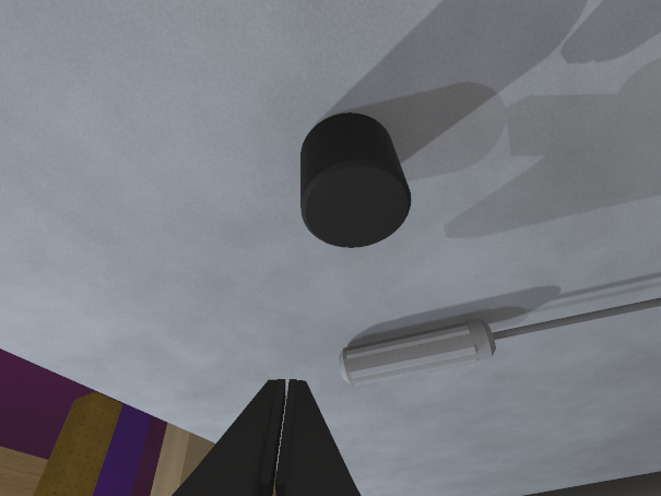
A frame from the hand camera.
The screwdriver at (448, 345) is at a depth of 18.0 cm.
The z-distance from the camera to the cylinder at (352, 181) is 9.6 cm.
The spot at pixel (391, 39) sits 10.0 cm from the camera.
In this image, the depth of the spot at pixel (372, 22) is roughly 9.7 cm.
